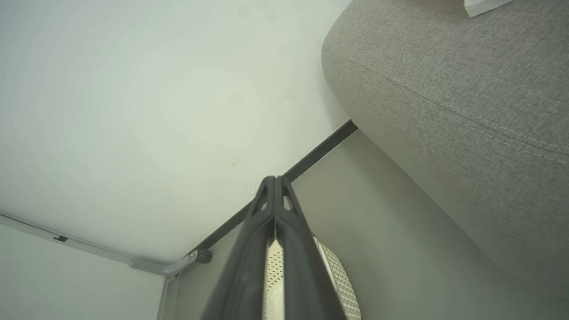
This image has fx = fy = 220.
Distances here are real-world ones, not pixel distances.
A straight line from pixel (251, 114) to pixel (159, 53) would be 24.9 centimeters long.
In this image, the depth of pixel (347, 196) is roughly 60.0 centimeters.
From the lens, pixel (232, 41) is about 48.6 centimeters away.
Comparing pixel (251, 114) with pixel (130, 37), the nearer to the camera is pixel (130, 37).
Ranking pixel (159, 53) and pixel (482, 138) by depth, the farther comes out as pixel (159, 53).
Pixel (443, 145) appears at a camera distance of 19.8 centimeters.
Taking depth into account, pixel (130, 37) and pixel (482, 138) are 61.1 centimeters apart.
